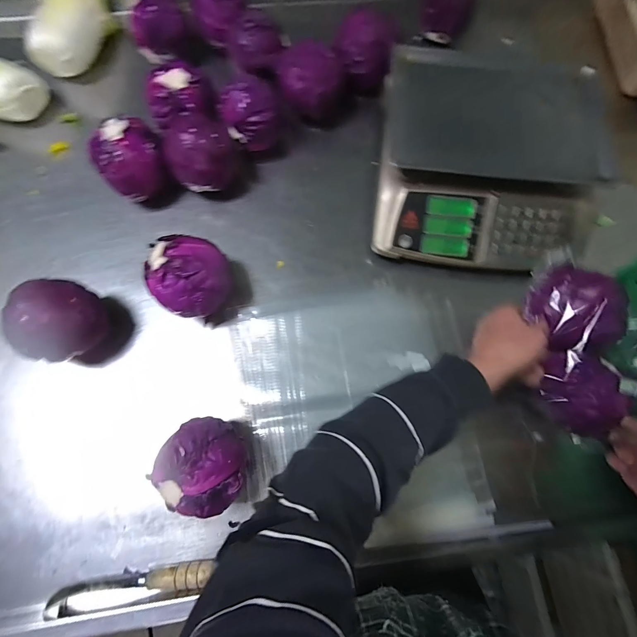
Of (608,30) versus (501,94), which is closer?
(501,94)

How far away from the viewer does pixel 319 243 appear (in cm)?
56.7

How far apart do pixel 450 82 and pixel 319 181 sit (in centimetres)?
29.1

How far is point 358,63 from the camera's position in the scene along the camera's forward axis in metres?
0.59

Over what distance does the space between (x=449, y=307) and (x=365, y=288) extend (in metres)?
0.14

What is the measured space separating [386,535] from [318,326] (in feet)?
0.97

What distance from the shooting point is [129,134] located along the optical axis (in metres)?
0.48

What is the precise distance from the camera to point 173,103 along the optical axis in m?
0.52

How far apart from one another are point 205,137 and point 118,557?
1.933ft

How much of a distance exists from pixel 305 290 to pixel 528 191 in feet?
1.24

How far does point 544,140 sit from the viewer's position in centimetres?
49.9

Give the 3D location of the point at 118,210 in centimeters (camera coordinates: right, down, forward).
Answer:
(-35.2, -19.0, 57.2)

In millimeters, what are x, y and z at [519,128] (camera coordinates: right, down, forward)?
(322, -306, 524)

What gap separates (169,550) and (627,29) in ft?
4.00

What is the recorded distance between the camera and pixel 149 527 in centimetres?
43.0

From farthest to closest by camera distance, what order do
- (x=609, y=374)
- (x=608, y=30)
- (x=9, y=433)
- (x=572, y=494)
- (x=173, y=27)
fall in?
(x=608, y=30) > (x=173, y=27) > (x=572, y=494) > (x=9, y=433) > (x=609, y=374)

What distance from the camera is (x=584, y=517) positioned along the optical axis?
520 millimetres

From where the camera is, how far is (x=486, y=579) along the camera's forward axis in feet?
3.30

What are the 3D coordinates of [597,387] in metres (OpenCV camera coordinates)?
(0.332, 0.082, 0.389)

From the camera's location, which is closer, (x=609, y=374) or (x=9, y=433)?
(x=609, y=374)

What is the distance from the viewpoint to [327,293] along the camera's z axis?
533 millimetres

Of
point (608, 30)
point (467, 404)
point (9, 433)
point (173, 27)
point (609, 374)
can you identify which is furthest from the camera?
point (608, 30)

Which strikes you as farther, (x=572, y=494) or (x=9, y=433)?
(x=572, y=494)
